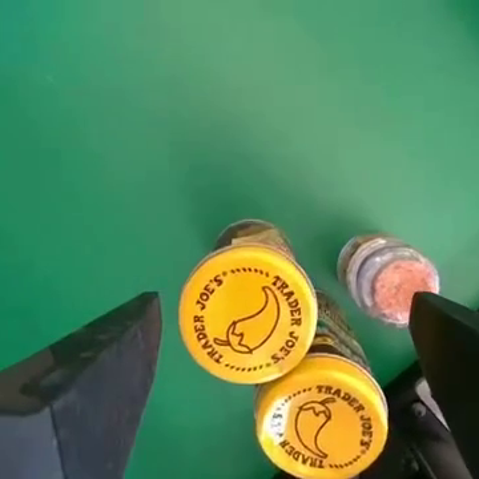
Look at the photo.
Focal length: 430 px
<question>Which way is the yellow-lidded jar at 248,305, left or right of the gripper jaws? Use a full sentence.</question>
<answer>In the photo, the yellow-lidded jar at 248,305 is found to the left of the gripper.</answer>
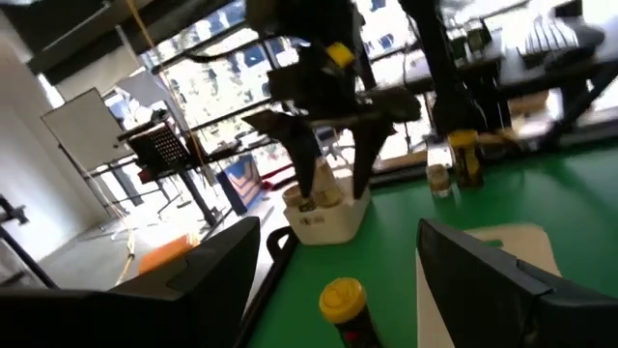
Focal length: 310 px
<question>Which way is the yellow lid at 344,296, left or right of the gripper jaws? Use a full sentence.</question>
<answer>In the photo, the yellow lid at 344,296 is found to the right of the gripper.</answer>
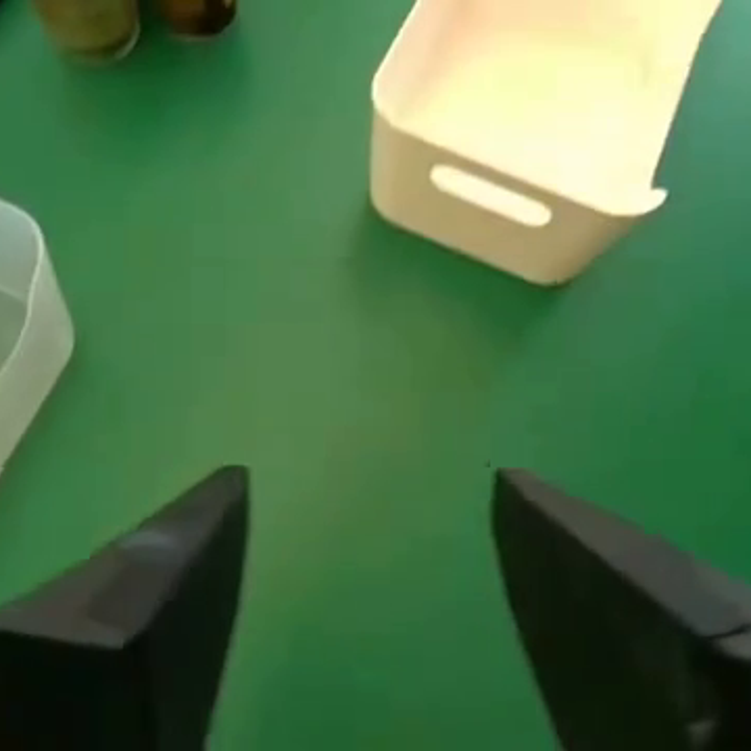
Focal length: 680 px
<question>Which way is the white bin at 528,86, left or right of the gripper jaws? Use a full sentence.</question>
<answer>In the photo, the white bin at 528,86 is found to the right of the gripper.</answer>
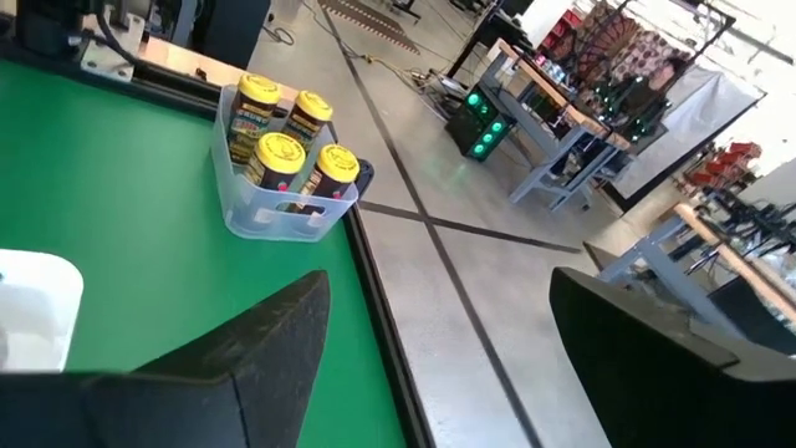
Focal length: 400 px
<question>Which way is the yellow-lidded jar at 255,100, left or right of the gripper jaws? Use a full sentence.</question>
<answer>In the photo, the yellow-lidded jar at 255,100 is found to the left of the gripper.</answer>
